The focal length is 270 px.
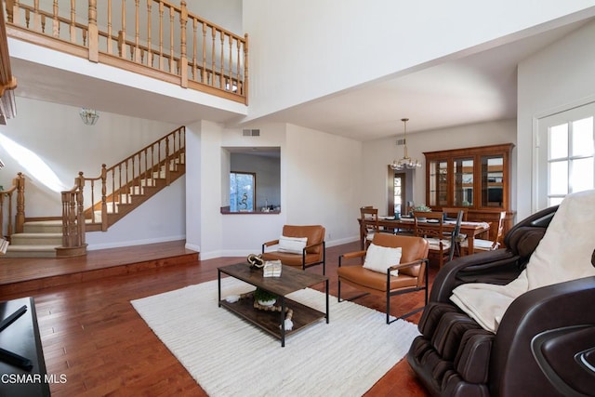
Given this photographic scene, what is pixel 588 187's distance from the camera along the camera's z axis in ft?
7.98

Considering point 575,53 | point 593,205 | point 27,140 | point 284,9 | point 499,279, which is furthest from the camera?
point 27,140

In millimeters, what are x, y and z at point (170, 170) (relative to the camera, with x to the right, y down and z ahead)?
(-3049, -670, 6562)

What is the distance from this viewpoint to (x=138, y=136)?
6859mm

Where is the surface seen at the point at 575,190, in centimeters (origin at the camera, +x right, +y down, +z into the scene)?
(259, -8, 254)

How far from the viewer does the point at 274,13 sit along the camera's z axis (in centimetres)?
410

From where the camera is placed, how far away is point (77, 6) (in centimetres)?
538

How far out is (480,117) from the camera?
5.28 m

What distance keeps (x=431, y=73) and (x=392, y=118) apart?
1.97m

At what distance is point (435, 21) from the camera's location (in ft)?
7.97

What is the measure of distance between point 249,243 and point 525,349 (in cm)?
468

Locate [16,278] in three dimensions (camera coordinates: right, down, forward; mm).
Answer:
(-3618, 1029, 3514)

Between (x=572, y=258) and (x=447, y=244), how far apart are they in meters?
2.99

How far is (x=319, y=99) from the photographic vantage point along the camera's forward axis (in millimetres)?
3488

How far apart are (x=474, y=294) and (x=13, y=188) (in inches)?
285

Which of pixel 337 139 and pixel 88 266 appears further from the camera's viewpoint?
pixel 337 139

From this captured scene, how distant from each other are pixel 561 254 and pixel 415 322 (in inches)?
52.4

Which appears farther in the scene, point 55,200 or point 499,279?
point 55,200

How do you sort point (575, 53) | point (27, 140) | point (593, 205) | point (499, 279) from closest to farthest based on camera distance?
point (593, 205) < point (499, 279) < point (575, 53) < point (27, 140)

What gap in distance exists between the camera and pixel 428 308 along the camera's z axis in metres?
1.89

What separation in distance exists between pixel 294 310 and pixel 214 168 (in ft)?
11.2

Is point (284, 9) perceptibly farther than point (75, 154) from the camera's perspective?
No

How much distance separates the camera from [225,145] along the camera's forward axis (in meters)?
5.41
